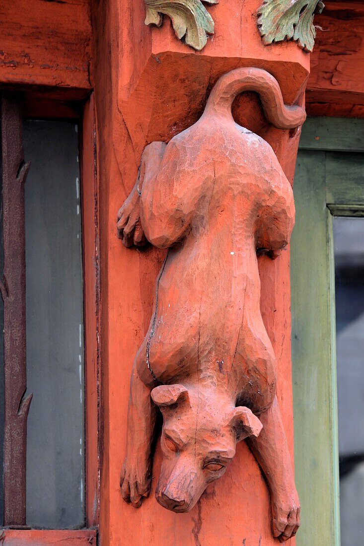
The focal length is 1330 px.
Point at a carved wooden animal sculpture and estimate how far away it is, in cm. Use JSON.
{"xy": [209, 304], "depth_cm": 182.9}
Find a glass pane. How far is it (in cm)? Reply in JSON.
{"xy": [54, 326], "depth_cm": 214.3}
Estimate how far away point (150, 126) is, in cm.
194.5
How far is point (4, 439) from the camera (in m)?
2.04
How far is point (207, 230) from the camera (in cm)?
185.6
